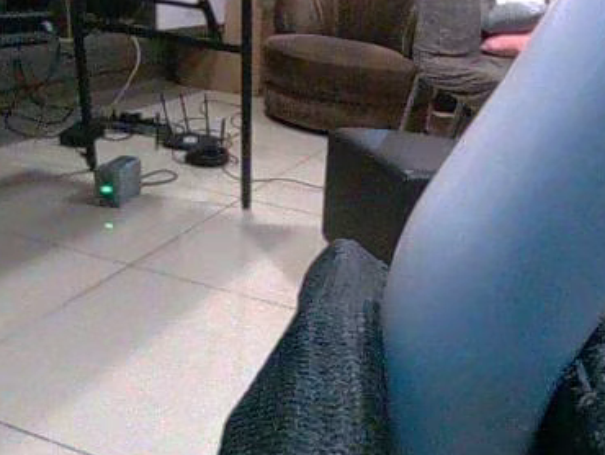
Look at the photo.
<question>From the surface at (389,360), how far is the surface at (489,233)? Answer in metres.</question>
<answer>0.020</answer>
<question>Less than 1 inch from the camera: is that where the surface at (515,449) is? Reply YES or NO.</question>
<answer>NO</answer>
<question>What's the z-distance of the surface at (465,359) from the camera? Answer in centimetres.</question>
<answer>6.6</answer>
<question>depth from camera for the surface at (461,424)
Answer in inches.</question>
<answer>2.7</answer>
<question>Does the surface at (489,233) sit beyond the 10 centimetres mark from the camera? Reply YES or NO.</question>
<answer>NO</answer>
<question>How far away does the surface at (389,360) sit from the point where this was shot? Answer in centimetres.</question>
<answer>7.4</answer>
